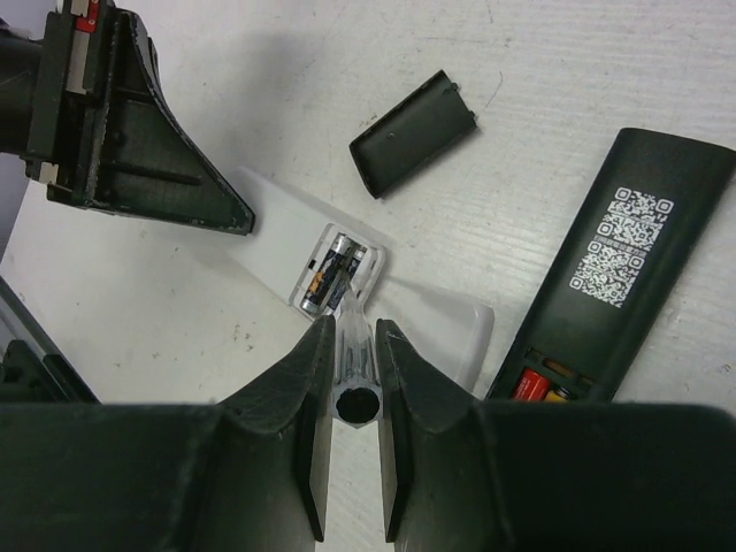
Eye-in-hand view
[INFO] range to the point at (297, 406): 7.8 cm.
[INFO] farthest of the point at (668, 386) and the point at (551, 102): The point at (551, 102).
[INFO] d(the point at (581, 298), the point at (551, 102)): 9.0 cm.
[INFO] depth reading for the point at (544, 236): 18.9 cm.
